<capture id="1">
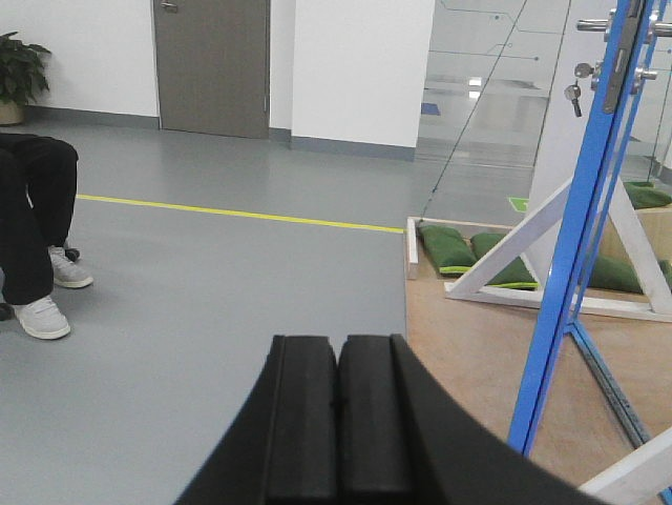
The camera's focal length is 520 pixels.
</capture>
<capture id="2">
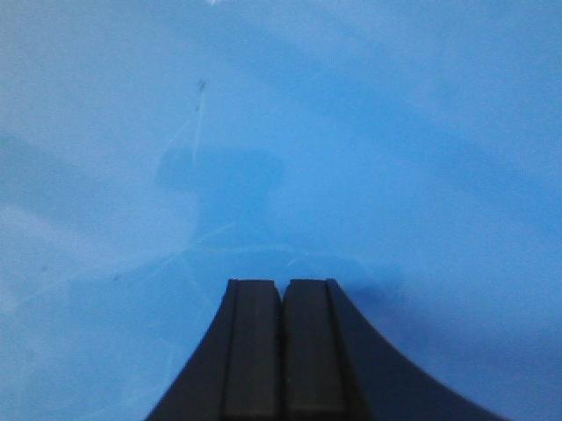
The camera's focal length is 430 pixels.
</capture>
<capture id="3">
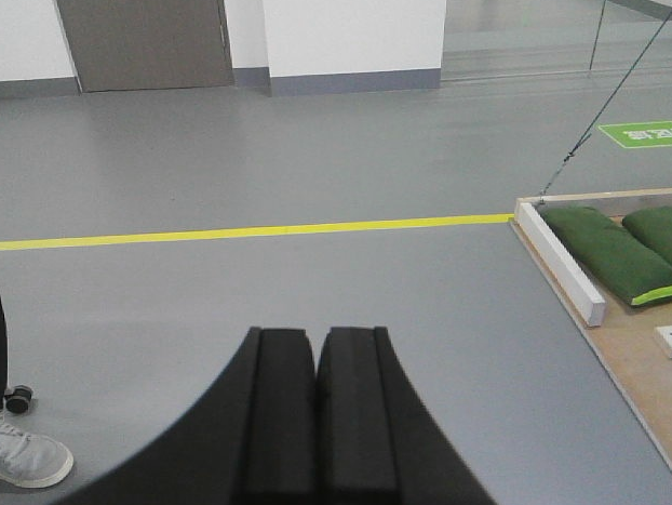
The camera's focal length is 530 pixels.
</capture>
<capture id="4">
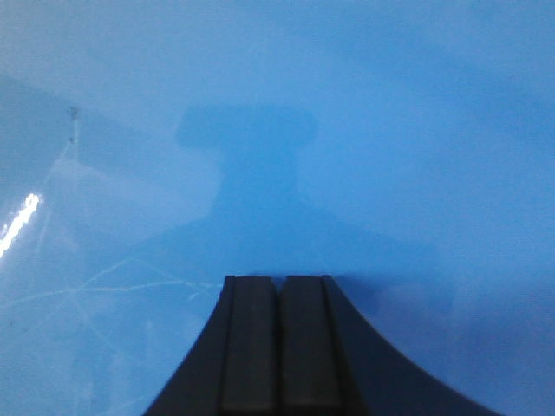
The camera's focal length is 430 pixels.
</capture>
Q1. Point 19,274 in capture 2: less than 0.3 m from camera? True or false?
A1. true

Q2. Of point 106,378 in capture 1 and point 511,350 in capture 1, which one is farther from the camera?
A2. point 511,350 in capture 1

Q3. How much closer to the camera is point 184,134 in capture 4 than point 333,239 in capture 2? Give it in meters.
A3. 0.02

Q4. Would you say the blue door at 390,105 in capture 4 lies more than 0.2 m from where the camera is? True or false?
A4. false

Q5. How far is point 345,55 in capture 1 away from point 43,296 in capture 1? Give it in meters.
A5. 2.82

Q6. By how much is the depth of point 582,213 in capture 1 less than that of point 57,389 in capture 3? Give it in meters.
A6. 0.34

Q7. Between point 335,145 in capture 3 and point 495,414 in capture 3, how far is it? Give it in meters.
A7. 1.52

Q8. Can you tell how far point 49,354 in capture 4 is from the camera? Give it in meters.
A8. 0.12

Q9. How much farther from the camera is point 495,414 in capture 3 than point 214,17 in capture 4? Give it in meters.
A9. 1.06

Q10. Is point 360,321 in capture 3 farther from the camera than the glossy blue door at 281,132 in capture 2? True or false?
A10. true

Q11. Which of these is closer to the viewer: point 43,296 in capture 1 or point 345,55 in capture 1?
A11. point 43,296 in capture 1

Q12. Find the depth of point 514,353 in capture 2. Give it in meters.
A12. 0.14

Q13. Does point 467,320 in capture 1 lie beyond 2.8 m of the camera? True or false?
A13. false

